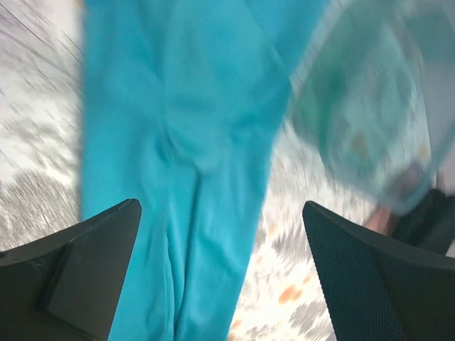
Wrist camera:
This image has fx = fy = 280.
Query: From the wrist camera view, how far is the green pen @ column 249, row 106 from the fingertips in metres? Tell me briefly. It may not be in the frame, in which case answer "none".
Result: none
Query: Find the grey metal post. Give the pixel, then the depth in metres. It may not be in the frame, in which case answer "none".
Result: none
